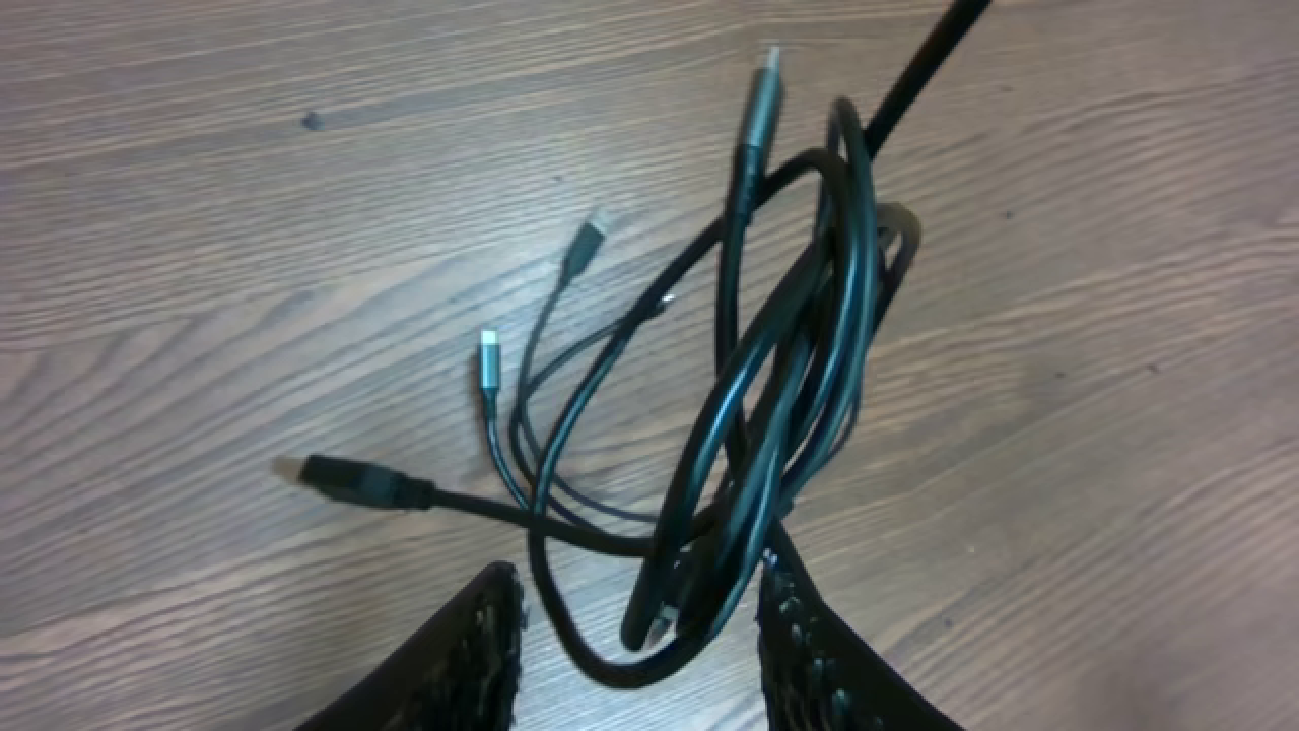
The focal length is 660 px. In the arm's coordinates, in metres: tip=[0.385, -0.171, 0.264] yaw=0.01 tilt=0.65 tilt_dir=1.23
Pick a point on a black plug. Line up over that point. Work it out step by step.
Black plug: at (350, 482)
Where the gripper would land: (522, 499)
Offset right in the image ≈ -0.086 m
Offset up in the image ≈ 0.009 m
Image right, in the arm's axes = (cos(yaw), sin(yaw)) = (cos(0.01), sin(0.01)) = (1.000, 0.010)
Image up, in the arm's axes = (-sin(yaw), cos(yaw)) = (-0.010, 1.000)
Move = offset right × image right + offset up × image up = -0.086 × (1.000, 0.010) + 0.009 × (-0.010, 1.000) = (-0.086, 0.008) m
Target = tip + move = (0.385, -0.171) + (-0.086, 0.008) = (0.299, -0.163) m
Distance to move = √((-0.086)² + 0.008²) = 0.086 m
Lined up before moving (within 0.02 m)? 0.086 ≥ 0.02, so no
